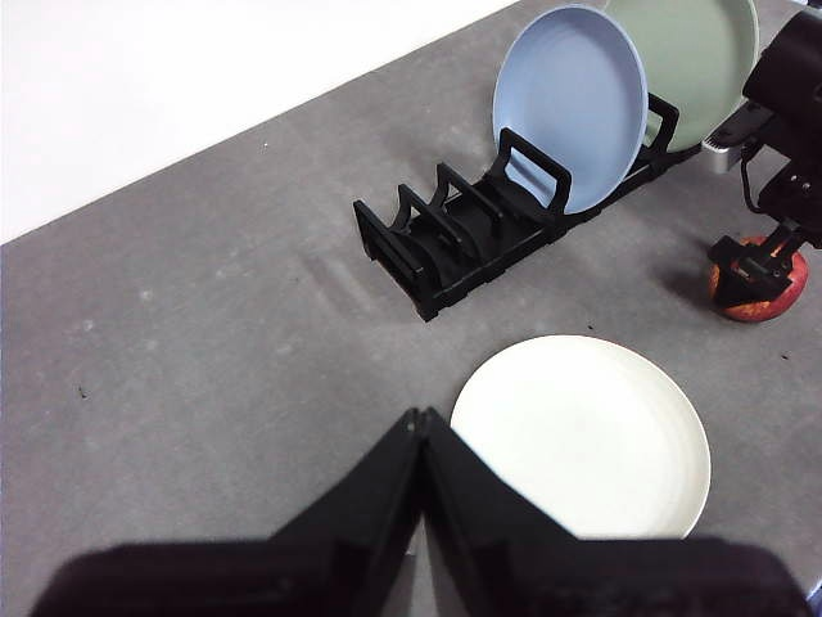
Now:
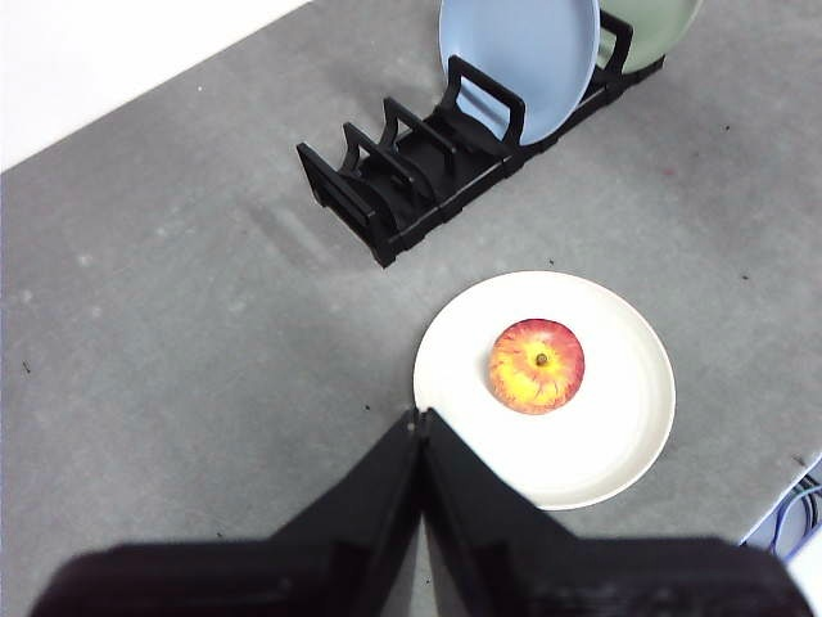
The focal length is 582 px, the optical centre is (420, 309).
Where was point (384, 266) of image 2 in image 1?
[426, 320]
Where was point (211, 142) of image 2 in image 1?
[272, 193]
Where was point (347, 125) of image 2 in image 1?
[401, 185]
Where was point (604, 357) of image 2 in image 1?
[640, 426]
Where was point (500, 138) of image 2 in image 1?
[545, 206]
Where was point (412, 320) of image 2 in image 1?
[451, 374]
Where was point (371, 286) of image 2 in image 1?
[413, 338]
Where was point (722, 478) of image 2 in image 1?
hidden
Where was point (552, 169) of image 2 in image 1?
[595, 238]
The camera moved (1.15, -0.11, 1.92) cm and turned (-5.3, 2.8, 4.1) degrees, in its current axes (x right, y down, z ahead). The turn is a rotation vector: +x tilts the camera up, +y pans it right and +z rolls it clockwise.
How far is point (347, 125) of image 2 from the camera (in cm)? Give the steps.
Same point in image 1: (401, 185)
Lens distortion: small
Corrected for the turn = (401, 185) rotated by (5.3, -2.8, -4.1) degrees = (361, 130)
Disparity in x = 361 - 347 = 14 px
Pixels from centre = 361 - 420 = -59 px
Depth = (focal length × move right - pixels from centre × move ahead) / disparity = (582 × 1.15 - (-59) × 1.92) / 14 = (669.3 - (-113.28)) / 14 = 782.58 / 14 = 55.9 cm
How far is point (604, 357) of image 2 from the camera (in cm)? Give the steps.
Same point in image 1: (640, 426)
Lens distortion: small
Corrected for the turn = (640, 426) rotated by (5.3, -2.8, -4.1) degrees = (611, 355)
Disparity in x = 611 - 604 = 7 px, too small to triangulate
Depth by eye ≈ 48.3 cm
